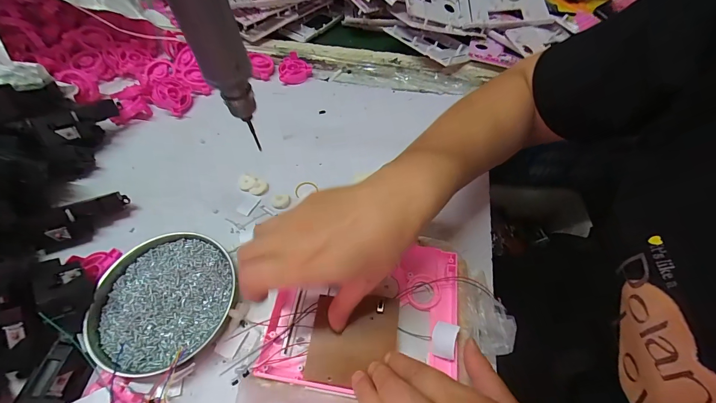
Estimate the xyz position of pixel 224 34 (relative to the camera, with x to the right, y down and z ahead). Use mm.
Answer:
(-83, -104, 198)

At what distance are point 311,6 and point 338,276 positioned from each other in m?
0.58

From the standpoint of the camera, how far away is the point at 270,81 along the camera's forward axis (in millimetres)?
527

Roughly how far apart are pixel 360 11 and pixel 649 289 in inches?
21.17

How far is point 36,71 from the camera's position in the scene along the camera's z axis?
41.3 cm

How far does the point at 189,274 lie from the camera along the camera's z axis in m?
0.33

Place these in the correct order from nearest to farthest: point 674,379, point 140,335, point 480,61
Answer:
point 674,379 < point 140,335 < point 480,61

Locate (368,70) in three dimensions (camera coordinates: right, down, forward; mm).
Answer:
(18, -220, 535)

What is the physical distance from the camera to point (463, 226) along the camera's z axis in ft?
1.25

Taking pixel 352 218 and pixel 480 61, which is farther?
pixel 480 61

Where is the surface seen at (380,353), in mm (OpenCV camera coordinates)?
(18, 125, 262)

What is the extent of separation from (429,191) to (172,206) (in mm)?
332

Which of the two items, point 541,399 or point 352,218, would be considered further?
point 541,399

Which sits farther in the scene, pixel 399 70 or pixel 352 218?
pixel 399 70

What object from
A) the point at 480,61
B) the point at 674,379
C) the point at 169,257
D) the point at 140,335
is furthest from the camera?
the point at 480,61

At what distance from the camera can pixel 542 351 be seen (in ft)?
1.24

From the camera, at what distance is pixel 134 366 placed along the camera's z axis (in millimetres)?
284

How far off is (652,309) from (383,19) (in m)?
0.56

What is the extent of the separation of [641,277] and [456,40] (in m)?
0.49

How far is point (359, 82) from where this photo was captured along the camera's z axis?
53.4cm

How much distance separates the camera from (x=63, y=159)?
15.77 inches

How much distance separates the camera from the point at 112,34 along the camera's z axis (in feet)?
1.73

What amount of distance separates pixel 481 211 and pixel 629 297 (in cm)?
18.5
